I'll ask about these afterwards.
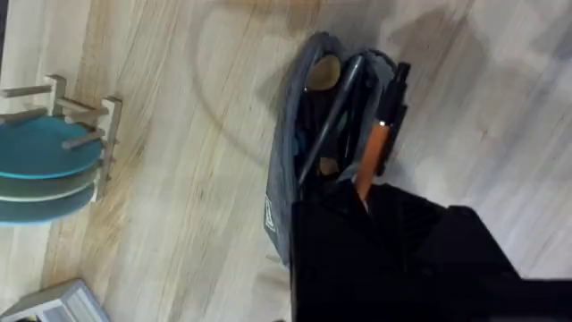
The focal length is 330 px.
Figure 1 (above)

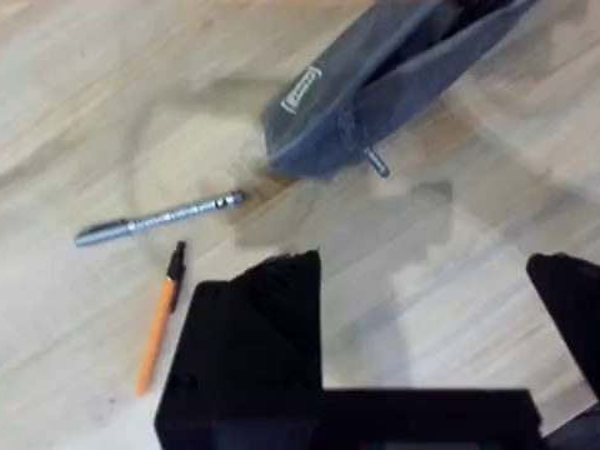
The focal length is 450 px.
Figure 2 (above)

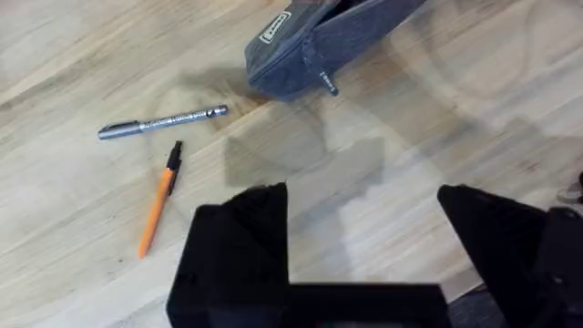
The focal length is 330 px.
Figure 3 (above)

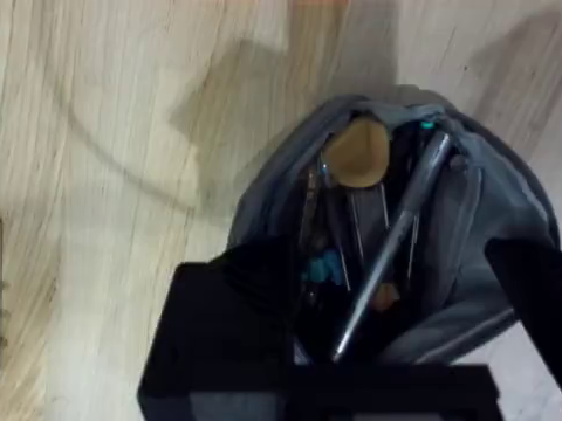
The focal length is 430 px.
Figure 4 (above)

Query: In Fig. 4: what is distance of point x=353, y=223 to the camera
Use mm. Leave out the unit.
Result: 237
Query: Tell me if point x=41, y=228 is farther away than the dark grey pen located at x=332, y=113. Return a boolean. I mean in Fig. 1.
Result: True
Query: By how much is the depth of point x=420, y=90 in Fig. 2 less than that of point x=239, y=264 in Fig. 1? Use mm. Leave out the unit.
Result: 78
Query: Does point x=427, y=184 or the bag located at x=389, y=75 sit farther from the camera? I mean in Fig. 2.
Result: point x=427, y=184
